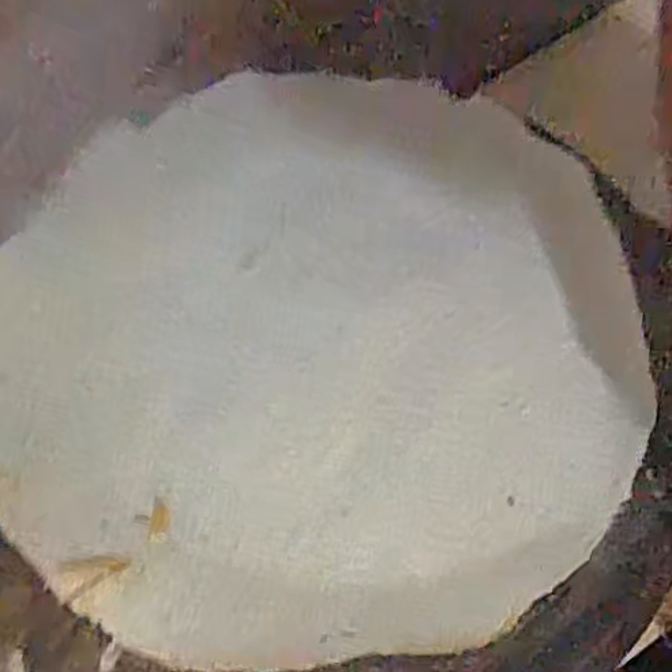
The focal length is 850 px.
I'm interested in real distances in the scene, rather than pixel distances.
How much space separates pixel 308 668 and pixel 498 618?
112 mm

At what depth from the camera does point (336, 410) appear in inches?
21.90

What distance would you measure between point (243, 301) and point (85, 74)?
0.24 m

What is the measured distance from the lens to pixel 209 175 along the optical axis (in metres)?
0.62

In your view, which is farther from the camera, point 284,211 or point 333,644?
point 284,211

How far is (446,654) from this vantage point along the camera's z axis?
18.17 inches

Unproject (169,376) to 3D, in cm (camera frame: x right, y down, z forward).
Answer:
(-10.9, 3.0, 58.5)

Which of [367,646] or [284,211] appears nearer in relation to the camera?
[367,646]

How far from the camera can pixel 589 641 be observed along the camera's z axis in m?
0.46

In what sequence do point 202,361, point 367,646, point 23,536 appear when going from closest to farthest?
1. point 367,646
2. point 23,536
3. point 202,361

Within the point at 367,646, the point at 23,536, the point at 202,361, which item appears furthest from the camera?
the point at 202,361

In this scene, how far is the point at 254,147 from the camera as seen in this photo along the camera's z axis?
2.038 feet

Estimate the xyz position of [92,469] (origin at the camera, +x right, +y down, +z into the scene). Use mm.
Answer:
(-154, 88, 557)

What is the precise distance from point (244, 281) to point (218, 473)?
13.5 cm

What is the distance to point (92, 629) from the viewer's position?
0.49m

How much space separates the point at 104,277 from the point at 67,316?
36mm

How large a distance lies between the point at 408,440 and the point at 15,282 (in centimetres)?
28.6

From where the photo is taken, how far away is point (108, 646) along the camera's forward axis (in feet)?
1.58

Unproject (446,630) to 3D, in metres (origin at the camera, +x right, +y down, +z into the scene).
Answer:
(0.063, 0.170, 0.467)

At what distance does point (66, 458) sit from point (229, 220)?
0.633 feet

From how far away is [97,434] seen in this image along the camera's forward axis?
1.871ft

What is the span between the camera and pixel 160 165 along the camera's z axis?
63.0 cm

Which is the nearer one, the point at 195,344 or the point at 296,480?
the point at 296,480
